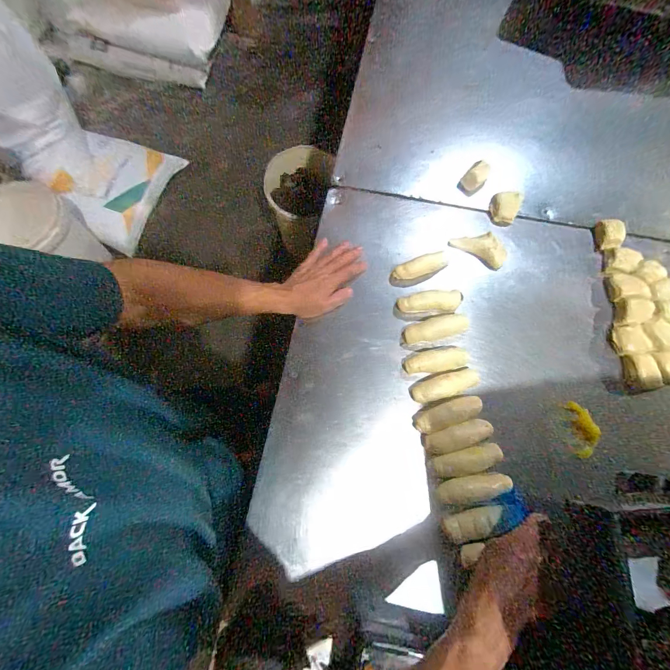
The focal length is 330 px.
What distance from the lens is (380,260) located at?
0.57 m

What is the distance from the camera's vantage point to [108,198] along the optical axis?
148.2 cm

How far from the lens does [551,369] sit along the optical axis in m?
0.53

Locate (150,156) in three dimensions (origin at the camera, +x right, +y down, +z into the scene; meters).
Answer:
(-0.870, -0.840, 1.536)

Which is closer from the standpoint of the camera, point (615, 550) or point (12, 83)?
point (615, 550)

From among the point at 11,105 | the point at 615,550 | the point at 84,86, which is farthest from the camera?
the point at 84,86

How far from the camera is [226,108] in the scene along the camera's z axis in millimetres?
1868

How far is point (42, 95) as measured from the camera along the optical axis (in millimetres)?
1278

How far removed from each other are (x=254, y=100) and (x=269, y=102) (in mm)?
94

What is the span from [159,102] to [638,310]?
236.6 cm

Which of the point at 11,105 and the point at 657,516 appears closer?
the point at 657,516

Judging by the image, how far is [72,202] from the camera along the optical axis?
4.618ft

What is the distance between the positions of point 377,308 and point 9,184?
1633mm

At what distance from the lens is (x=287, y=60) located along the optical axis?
1752mm

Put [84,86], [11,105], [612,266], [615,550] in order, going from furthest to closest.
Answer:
[84,86], [11,105], [612,266], [615,550]

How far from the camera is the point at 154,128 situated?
1910 mm

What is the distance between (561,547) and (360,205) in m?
0.59

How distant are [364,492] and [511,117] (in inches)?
31.95

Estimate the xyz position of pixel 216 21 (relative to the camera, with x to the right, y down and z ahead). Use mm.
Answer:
(-605, -1602, 1668)

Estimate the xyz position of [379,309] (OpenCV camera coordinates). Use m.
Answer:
(0.076, -0.043, 0.555)

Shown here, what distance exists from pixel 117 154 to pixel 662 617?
2.07 m

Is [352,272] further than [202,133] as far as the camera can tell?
No

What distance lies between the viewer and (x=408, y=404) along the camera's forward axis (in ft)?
1.68
